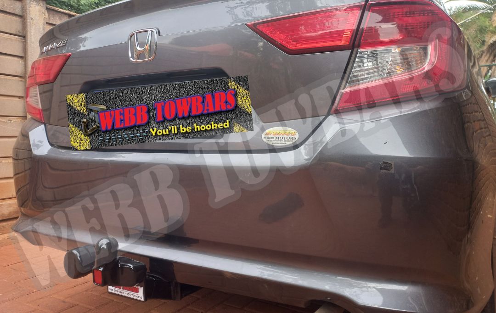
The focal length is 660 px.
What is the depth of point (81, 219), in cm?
155.9
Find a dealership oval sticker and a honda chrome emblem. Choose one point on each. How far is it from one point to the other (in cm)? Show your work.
Dealership oval sticker: at (279, 136), depth ≈ 131.4 cm
Honda chrome emblem: at (142, 45), depth ≈ 145.9 cm
Offset in the image plane ≈ 36.1 cm
Depth offset = 145.9 − 131.4 = 14.5 cm
Straight-line distance = √(offset in the image plane² + depth offset²) = √(36.1² + 14.5²) = 38.9 cm
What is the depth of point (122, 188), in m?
1.471
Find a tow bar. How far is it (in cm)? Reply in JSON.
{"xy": [124, 272], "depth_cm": 143.0}
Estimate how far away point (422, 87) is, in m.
1.250
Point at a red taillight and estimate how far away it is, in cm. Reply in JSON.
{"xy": [312, 30], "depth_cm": 130.2}
